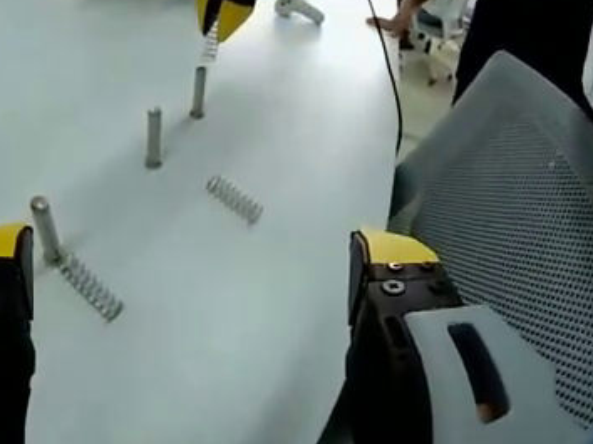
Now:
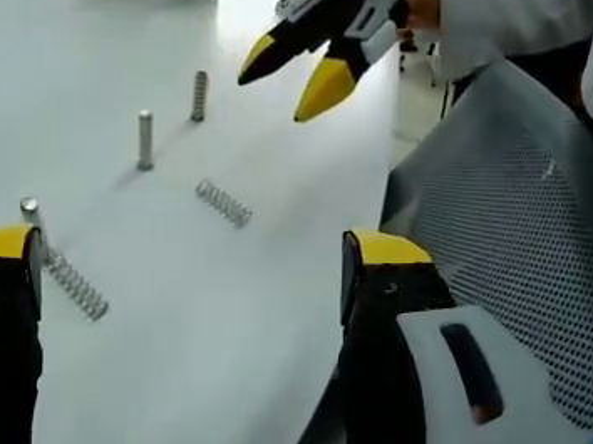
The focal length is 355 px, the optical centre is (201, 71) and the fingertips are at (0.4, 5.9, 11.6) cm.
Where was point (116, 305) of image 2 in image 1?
[129, 304]
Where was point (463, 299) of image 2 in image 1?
[471, 293]
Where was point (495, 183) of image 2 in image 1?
[500, 179]
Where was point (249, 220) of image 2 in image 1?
[260, 215]
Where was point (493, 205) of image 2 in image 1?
[498, 200]
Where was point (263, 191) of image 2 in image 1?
[274, 186]
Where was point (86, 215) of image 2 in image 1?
[96, 212]
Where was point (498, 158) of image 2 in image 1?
[503, 153]
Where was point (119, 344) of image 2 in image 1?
[130, 342]
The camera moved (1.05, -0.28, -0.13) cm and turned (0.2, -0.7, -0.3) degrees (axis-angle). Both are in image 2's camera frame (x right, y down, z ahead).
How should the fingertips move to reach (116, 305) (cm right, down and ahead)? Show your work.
Same point in image 1: (129, 304)
Lens distortion: too large to triangulate
Depth ≈ 18.7 cm
Right of the camera ≈ -5.4 cm
Down from the camera ≈ 15.0 cm
From the fingertips = (right, down, depth) - fingertips = (-5.4, 15.0, 18.7) - (0.4, 5.9, 11.6) = (-5.8, 9.1, 7.1) cm
If I closed now, would that point be between the fingertips? no
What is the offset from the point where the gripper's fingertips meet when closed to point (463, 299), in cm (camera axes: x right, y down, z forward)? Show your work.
Same point in image 1: (471, 293)
Lens distortion: too large to triangulate
Depth ≈ 14.4 cm
Right of the camera ≈ 16.8 cm
Down from the camera ≈ 14.6 cm
From the fingertips = (right, down, depth) - fingertips = (16.8, 14.6, 14.4) - (0.4, 5.9, 11.6) = (16.4, 8.7, 2.8) cm
If I closed now, would that point be between the fingertips? no
